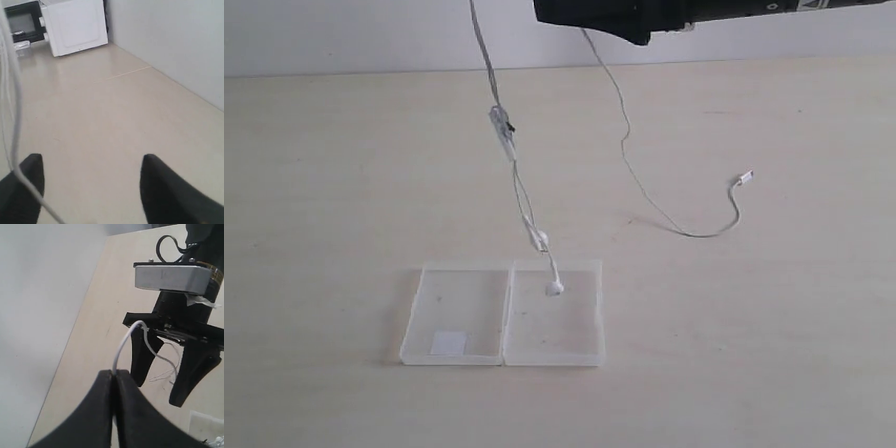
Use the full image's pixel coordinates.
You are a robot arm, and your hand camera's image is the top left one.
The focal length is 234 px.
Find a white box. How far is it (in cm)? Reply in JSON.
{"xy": [76, 24], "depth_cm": 119.3}
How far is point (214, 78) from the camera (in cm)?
62.1
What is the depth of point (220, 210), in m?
0.071
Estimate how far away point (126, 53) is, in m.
1.137
